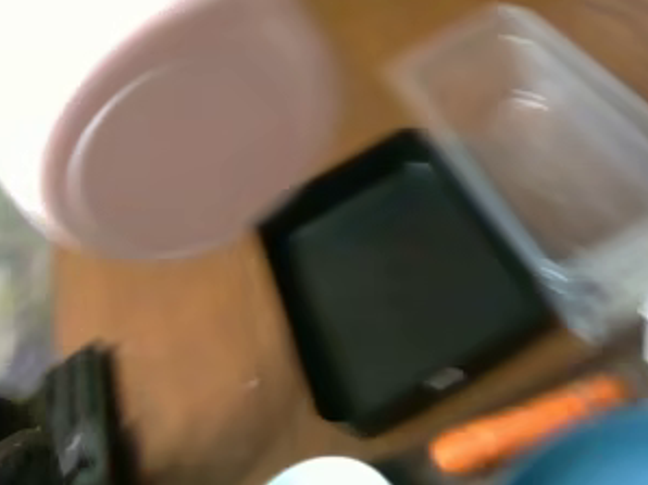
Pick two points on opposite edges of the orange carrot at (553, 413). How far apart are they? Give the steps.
Physical size ≈ 13.3 cm
Endpoints: (435, 461), (625, 385)
Size in pixels = sqrt((625 - 435)^2 + (461 - 385)^2) = 205 px
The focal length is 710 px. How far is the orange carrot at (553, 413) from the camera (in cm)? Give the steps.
Depth = focal length * physical size / size in pixels = 710 * 13.3 / 205 = 46.1 cm
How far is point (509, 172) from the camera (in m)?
0.65
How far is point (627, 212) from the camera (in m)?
0.57
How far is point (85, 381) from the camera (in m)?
0.63
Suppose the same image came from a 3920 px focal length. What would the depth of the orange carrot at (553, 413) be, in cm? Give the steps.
Depth = focal length * physical size / size in pixels = 3920 * 13.3 / 205 = 254.3 cm
